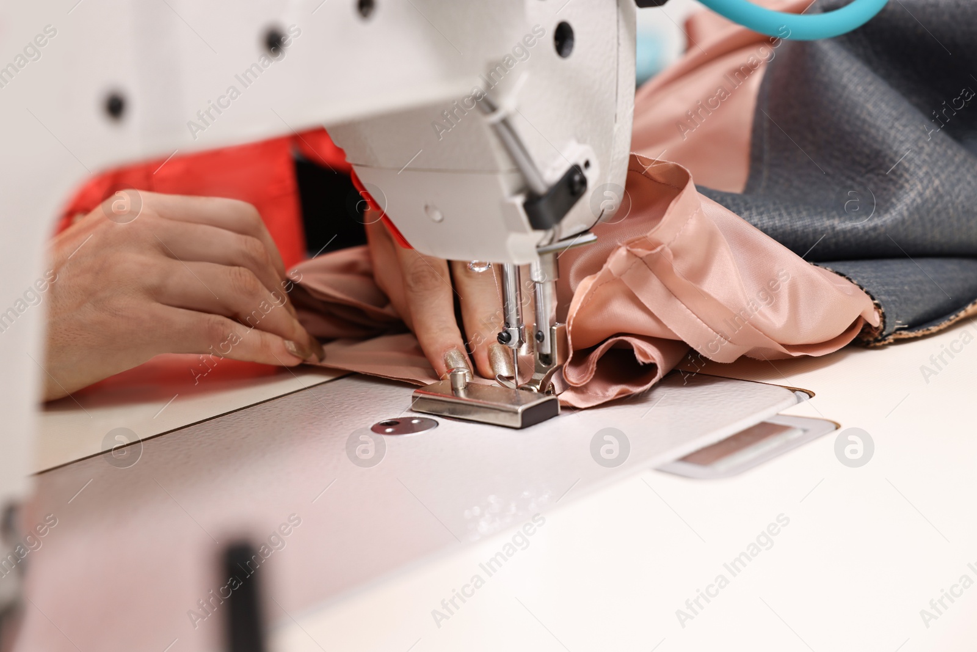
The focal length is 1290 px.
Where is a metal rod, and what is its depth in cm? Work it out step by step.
Pixel: (544, 301)
Endpoints: (543, 355), (545, 253)
Span in pixels = sqrt((545 - 543)^2 + (355 - 253)^2) = 102 px
True span: about 4.8 cm
Distance from the camera = focal length * true span / span in pixels = 1290 * 4.8 / 102 = 60.7 cm
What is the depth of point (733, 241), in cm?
66.5
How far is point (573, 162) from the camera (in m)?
0.56
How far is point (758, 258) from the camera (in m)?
0.66
